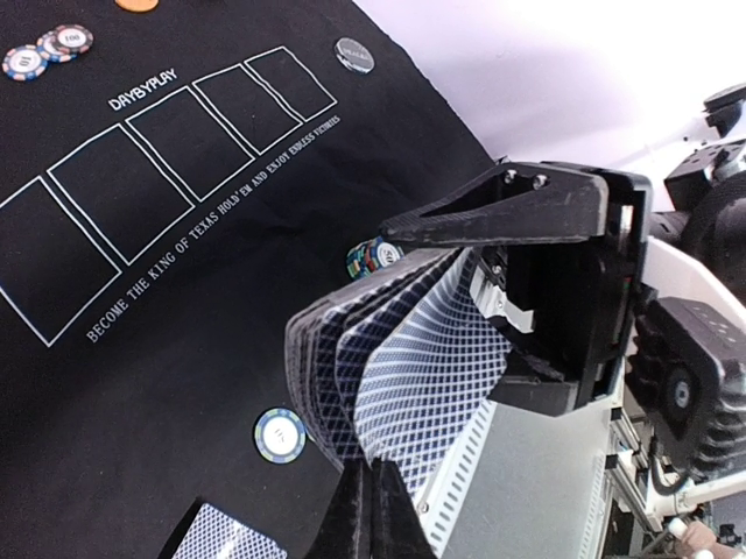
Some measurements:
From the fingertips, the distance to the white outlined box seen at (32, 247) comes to 9.7 inches.
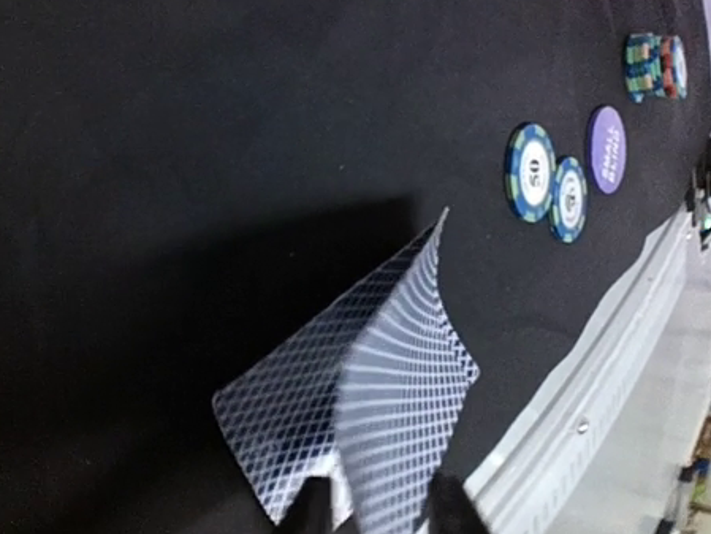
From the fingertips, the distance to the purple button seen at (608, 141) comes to 9.4 inches.
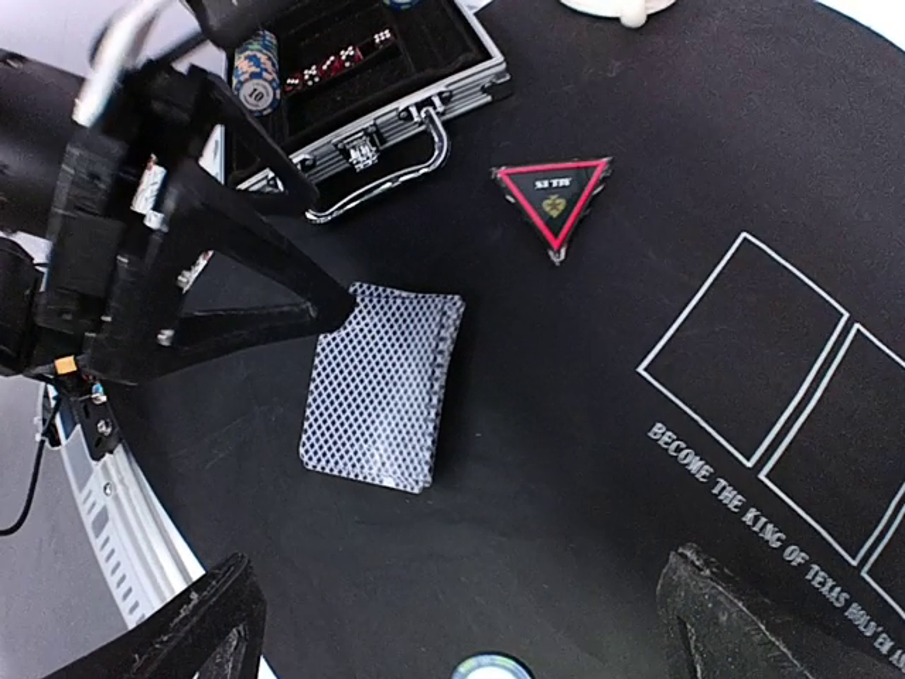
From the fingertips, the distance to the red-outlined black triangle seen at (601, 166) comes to 8.6 inches.
